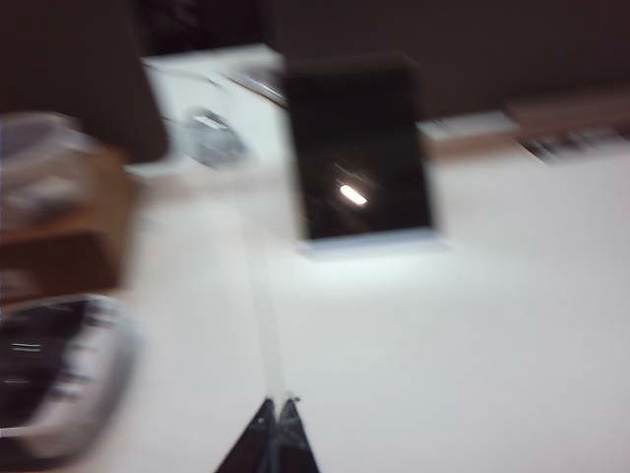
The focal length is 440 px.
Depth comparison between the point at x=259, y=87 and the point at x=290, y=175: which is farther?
the point at x=259, y=87
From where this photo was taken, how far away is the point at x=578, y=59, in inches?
roughly 32.8 inches
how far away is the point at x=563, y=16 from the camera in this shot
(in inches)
roughly 30.5 inches
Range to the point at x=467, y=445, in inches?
roughly 15.6 inches
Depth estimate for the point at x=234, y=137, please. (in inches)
roughly 32.8 inches
